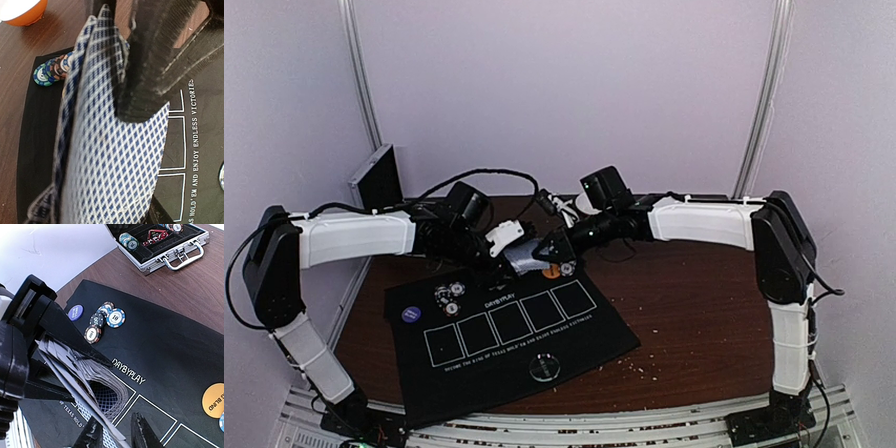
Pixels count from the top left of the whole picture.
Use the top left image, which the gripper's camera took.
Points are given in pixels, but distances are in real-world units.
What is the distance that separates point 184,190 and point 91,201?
17.9 centimetres

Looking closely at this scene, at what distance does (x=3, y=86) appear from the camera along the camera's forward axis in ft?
0.811

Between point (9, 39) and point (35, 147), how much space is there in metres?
0.262

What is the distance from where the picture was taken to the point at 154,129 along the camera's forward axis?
0.066m

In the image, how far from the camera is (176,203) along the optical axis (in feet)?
0.569

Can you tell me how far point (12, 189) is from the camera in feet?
0.652

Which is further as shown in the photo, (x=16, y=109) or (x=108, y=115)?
(x=16, y=109)

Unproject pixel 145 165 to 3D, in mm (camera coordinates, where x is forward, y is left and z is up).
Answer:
(62, -14, -22)

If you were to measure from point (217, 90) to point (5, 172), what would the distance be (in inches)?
14.24

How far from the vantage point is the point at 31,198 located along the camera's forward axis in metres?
0.186

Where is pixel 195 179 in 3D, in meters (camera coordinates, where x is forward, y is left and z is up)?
(0.179, -0.113, -0.090)

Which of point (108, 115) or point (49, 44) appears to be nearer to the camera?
point (108, 115)

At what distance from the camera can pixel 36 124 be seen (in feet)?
0.706

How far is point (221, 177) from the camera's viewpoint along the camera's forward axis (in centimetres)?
17.3

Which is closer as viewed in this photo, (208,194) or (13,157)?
(208,194)

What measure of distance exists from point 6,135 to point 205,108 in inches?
12.38

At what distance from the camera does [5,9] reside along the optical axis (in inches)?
9.66
